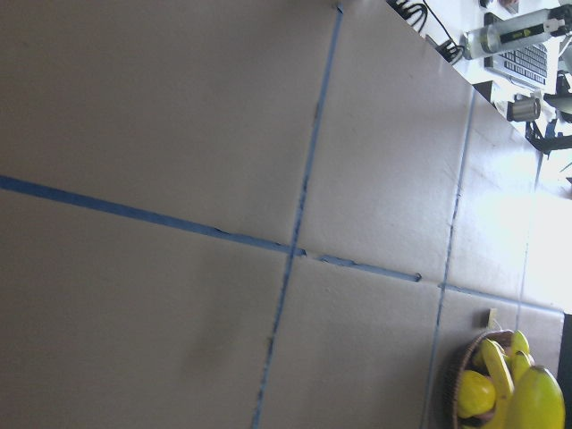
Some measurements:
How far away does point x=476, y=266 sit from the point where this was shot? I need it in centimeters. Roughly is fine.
~86 cm
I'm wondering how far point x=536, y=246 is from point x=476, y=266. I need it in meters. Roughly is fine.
~0.36 m
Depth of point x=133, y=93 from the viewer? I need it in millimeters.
~378 mm
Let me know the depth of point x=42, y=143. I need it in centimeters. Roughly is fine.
~33 cm
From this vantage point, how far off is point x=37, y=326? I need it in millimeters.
~332 mm
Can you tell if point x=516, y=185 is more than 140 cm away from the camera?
no
